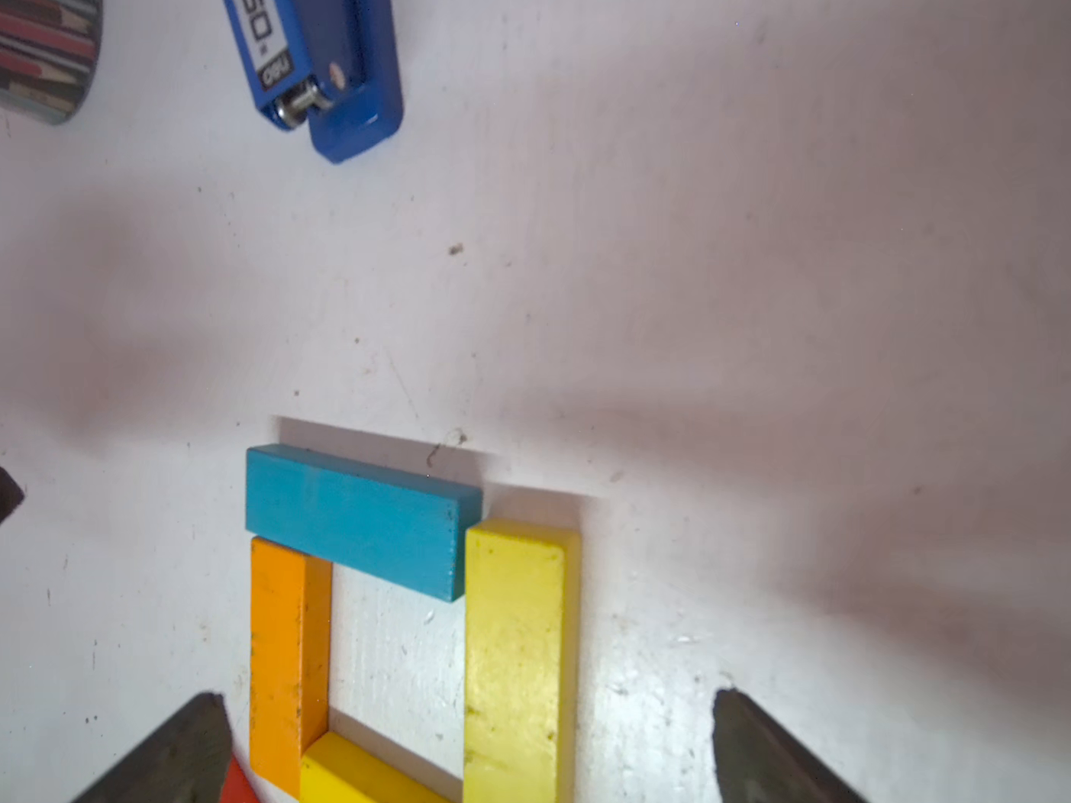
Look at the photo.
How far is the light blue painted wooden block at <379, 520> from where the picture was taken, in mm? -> 159 mm or so.
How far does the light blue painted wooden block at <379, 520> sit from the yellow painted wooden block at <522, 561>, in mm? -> My estimate is 48 mm.
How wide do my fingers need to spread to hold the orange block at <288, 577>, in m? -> Approximately 0.030 m.
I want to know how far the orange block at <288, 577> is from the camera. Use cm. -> 18.4 cm from the camera.
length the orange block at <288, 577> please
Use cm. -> around 8.6 cm
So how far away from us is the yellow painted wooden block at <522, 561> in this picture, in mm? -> About 136 mm.
